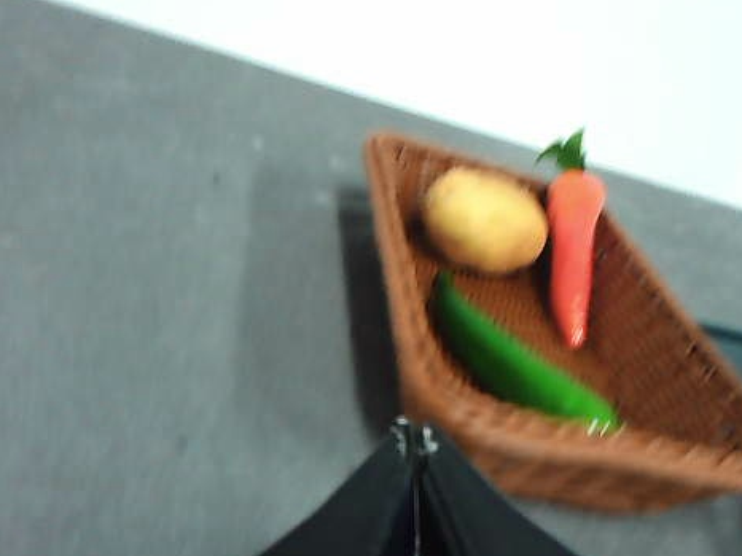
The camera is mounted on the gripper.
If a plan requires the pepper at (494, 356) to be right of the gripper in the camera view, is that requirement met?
yes
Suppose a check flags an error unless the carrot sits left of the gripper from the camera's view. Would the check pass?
no
